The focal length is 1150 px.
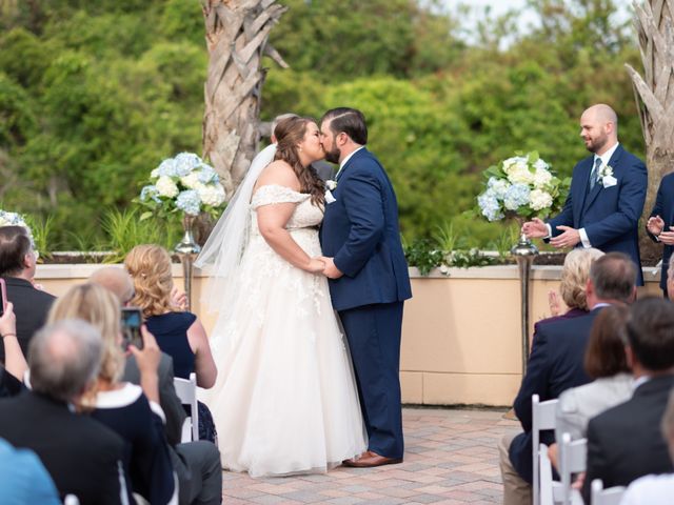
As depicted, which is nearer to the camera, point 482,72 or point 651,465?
point 651,465

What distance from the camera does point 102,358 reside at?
326 centimetres

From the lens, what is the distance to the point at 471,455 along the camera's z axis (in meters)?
6.40

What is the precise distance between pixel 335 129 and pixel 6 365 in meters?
2.30

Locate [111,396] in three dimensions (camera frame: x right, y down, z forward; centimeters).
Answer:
(-66, 42, 338)

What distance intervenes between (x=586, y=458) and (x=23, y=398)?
160cm

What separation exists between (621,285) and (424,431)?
315 centimetres

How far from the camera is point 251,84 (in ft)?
26.6

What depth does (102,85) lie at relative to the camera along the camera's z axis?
1844 centimetres

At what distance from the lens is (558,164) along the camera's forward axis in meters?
20.0

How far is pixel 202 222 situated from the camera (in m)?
8.36

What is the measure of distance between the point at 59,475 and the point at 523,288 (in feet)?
15.1

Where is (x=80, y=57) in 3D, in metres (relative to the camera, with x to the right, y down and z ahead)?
(-4.13, -3.15, 18.55)

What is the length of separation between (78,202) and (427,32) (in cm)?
923

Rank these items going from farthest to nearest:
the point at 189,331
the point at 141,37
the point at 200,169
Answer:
the point at 141,37 > the point at 200,169 > the point at 189,331

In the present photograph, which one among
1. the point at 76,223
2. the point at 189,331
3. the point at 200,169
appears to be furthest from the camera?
the point at 76,223

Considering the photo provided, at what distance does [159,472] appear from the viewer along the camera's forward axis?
3510 millimetres

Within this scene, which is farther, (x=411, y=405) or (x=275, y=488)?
(x=411, y=405)

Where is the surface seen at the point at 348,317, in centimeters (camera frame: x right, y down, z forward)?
(6, 35, 618)

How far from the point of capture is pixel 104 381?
11.1 feet

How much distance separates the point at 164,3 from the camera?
2203cm

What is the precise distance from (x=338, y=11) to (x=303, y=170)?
17.9m

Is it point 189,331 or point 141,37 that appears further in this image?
point 141,37
